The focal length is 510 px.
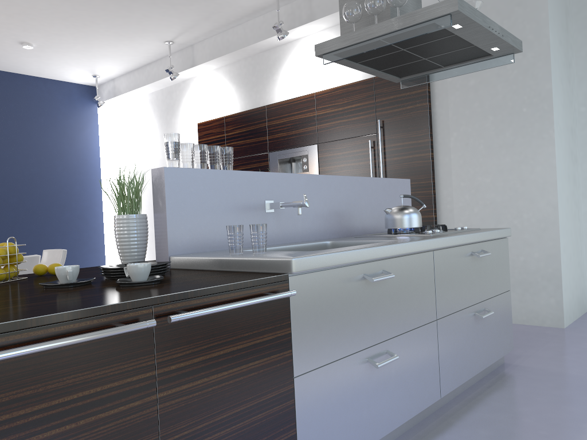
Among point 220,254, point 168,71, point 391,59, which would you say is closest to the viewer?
point 220,254

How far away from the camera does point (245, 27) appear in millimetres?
6285

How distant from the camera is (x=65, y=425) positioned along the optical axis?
1.17 meters

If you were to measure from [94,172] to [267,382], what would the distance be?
7.88 metres

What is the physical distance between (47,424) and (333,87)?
5163 millimetres

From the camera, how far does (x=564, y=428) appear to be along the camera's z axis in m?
2.38

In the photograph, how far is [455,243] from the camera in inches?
107

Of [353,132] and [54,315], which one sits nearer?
[54,315]

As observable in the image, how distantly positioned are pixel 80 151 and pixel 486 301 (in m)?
7.39

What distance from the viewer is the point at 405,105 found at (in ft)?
16.9

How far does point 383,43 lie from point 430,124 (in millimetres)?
2353

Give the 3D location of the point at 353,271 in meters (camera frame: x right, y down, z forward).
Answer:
(0.24, 0.21, 2.05)

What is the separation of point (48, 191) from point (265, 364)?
7.54 m

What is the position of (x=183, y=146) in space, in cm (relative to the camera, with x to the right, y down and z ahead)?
(-51, -34, 235)

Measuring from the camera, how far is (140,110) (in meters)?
8.43

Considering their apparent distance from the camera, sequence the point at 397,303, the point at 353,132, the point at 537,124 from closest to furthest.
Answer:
the point at 397,303 → the point at 537,124 → the point at 353,132

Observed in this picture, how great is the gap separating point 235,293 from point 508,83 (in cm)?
389

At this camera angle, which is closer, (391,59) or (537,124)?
(391,59)

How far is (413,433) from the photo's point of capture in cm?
240

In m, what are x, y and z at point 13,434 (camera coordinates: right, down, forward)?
(-0.60, 0.46, 1.09)

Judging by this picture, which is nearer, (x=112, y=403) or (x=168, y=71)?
(x=112, y=403)

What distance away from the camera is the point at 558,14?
4.54 metres

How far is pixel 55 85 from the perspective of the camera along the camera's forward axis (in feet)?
27.0
